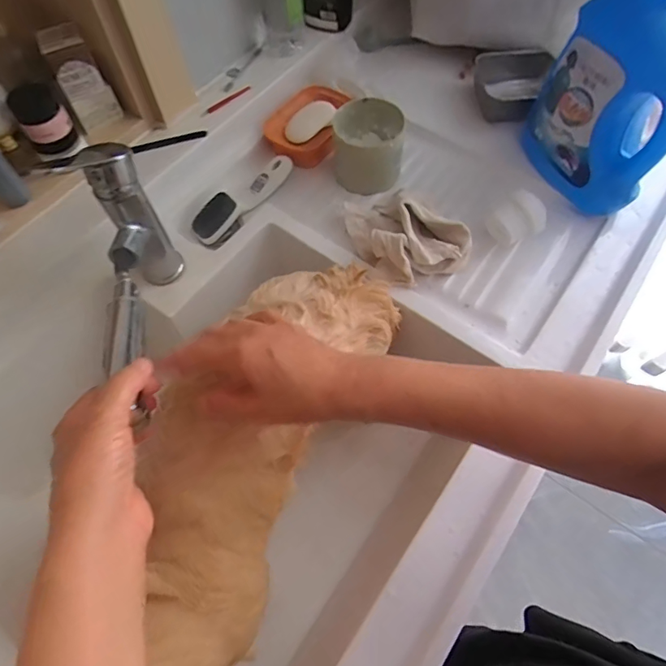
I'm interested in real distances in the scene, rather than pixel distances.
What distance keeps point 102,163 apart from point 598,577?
57.21 inches

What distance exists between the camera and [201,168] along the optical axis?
63.0 cm

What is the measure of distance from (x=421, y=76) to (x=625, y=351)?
1334 mm

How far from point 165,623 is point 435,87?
757 mm

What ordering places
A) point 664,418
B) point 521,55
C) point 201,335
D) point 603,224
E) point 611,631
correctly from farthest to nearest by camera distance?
point 611,631 → point 521,55 → point 603,224 → point 201,335 → point 664,418

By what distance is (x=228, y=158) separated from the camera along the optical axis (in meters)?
0.641

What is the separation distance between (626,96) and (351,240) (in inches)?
13.37

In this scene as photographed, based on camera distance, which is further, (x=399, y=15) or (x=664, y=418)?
(x=399, y=15)

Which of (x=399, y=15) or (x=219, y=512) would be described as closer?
(x=219, y=512)

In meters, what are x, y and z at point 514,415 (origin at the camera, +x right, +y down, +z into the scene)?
(0.118, 0.054, 0.305)

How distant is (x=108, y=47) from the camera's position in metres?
0.536

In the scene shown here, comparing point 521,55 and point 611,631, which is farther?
point 611,631

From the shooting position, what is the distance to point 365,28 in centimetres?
76.9

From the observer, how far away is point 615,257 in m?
0.598

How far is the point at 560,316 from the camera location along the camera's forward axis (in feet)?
1.868

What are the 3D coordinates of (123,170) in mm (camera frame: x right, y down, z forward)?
(-199, -153, 442)

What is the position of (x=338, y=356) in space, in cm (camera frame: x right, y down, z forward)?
(0.4, 1.8, 35.8)

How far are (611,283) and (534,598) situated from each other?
1144 millimetres

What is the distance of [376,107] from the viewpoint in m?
0.631

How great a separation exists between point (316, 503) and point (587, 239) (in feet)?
1.715

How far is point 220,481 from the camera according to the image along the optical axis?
0.390 metres

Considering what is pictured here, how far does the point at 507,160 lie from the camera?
2.198 feet

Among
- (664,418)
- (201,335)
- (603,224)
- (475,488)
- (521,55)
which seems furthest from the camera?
(521,55)
